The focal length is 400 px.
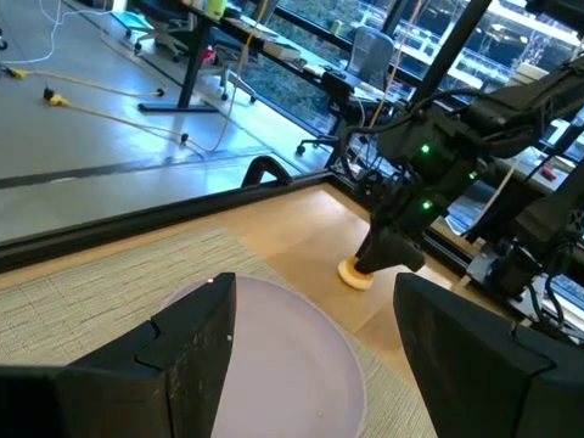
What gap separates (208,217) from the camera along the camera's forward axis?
529 millimetres

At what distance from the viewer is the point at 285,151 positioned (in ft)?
11.010

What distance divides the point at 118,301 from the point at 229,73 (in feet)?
12.686

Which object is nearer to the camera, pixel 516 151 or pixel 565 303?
pixel 516 151

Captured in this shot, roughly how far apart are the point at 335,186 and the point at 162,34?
13.506ft

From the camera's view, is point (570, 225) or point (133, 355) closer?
point (133, 355)

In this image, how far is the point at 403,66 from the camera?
323.9 centimetres

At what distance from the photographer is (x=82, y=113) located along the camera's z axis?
8.148 feet

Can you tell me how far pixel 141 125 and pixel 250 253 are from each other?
2.510 m

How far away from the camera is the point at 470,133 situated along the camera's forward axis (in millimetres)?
451

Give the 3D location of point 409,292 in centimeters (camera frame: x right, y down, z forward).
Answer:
(2.8, 1.7, 9.5)

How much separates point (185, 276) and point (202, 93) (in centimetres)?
361.3

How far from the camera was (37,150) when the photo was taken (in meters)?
1.978

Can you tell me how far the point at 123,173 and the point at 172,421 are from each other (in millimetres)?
2285

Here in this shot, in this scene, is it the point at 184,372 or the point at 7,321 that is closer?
the point at 184,372

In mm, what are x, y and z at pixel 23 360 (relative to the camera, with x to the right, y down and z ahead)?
(-197, 104, 274)

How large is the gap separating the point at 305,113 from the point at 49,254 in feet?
11.498

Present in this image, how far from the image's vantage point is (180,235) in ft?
1.546

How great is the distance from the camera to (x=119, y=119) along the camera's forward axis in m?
2.638

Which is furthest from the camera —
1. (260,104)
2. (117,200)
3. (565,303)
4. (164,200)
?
(260,104)

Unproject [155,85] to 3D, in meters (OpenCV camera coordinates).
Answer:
(-1.212, -1.178, 3.422)

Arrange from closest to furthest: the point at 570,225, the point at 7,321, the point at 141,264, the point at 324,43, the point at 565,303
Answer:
the point at 7,321, the point at 141,264, the point at 570,225, the point at 565,303, the point at 324,43

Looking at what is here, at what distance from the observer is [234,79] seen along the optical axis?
12.518 feet
